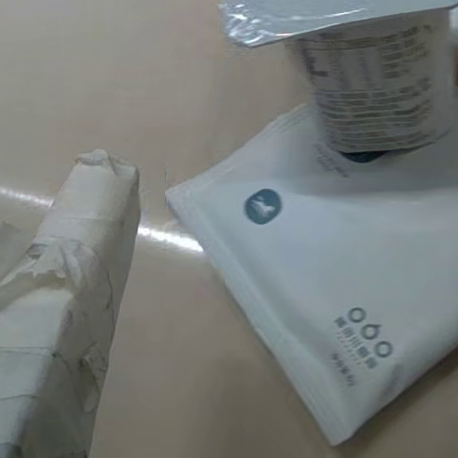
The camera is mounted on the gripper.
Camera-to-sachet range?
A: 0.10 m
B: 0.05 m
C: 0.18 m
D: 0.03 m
C: 0.18 m
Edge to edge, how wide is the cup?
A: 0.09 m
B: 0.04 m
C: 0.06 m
B: 0.04 m
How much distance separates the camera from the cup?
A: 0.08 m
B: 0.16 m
B: 0.16 m
